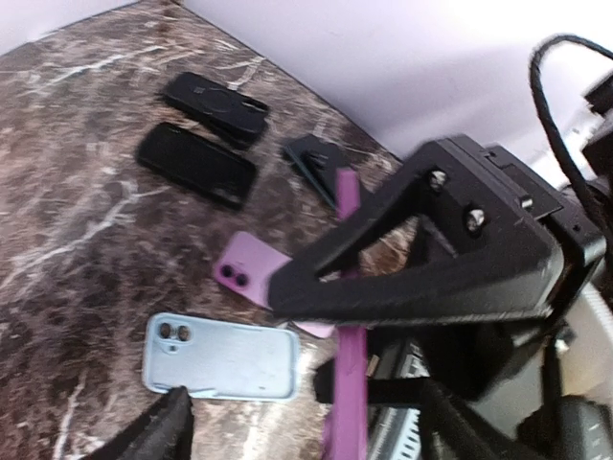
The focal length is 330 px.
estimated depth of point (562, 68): 39.4 cm
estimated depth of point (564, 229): 8.1 cm
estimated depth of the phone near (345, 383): 9.5 cm
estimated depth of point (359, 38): 53.8 cm
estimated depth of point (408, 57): 52.2 cm
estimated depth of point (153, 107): 40.5 cm
